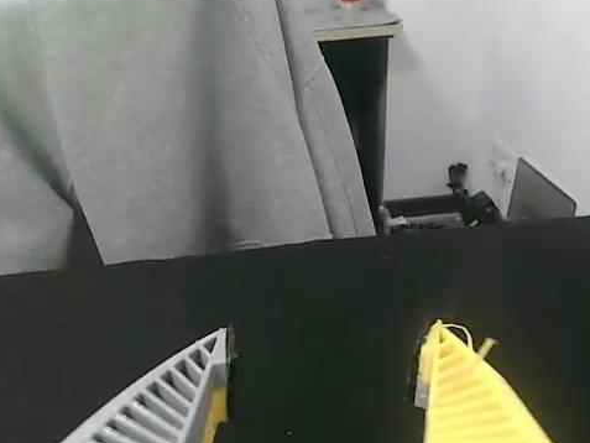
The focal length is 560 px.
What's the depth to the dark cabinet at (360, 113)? Approx. 68in
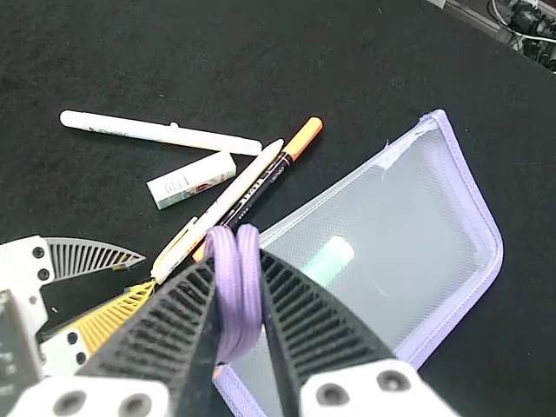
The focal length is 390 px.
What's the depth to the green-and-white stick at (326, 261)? Approx. 11in
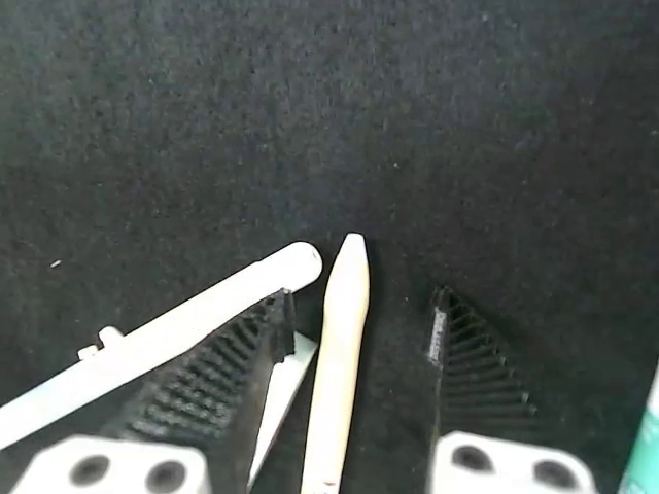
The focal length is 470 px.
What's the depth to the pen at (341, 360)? Approx. 5in
